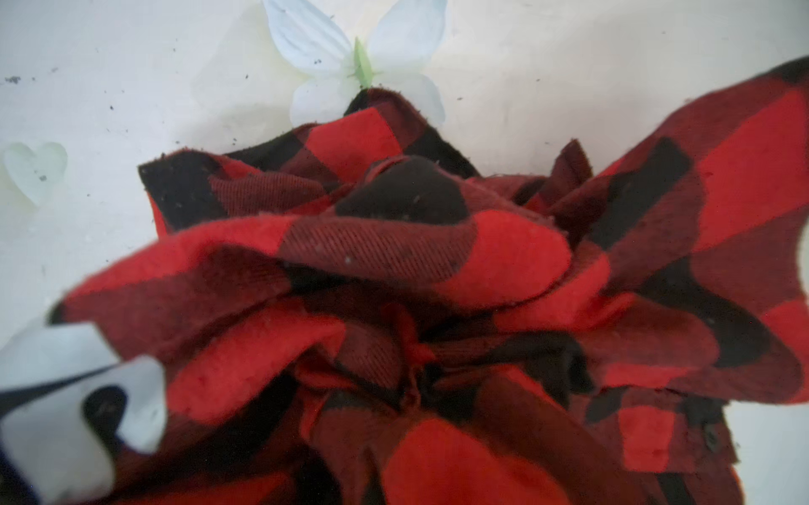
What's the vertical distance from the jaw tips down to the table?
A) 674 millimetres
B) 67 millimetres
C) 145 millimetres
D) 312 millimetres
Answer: B
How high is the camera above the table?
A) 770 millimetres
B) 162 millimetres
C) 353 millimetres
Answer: B
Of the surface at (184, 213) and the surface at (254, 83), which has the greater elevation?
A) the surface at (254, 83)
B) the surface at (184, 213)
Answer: B
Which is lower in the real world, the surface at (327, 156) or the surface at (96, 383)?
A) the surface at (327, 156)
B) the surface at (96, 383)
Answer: A
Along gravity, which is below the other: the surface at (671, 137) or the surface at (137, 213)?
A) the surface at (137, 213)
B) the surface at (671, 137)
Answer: A
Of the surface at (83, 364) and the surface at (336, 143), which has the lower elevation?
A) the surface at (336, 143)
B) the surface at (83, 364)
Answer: A
